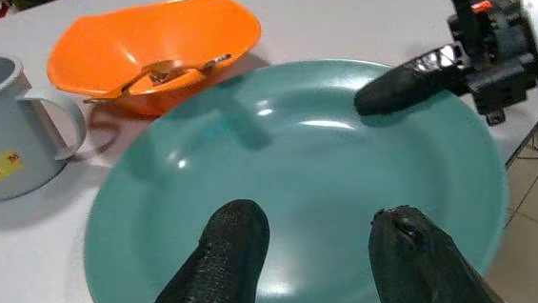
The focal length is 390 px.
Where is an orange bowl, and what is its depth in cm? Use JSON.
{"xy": [103, 50], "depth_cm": 36.0}
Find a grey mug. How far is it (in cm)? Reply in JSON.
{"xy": [24, 151], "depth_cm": 25.9}
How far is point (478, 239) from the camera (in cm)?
17.6
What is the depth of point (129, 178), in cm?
24.4
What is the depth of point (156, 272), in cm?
20.2
